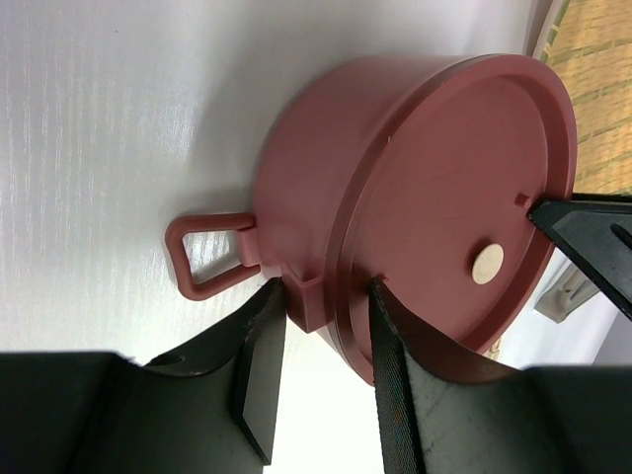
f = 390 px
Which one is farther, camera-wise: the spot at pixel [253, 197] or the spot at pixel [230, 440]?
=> spot at pixel [253, 197]
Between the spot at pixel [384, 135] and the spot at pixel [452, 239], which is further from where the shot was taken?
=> spot at pixel [452, 239]
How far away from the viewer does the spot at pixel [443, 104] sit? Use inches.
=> 5.1
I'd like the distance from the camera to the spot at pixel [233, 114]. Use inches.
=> 5.9
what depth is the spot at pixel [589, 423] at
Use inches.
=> 1.2
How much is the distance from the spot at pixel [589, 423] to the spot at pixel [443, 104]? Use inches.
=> 4.6
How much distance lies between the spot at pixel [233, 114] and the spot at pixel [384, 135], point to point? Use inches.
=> 2.6
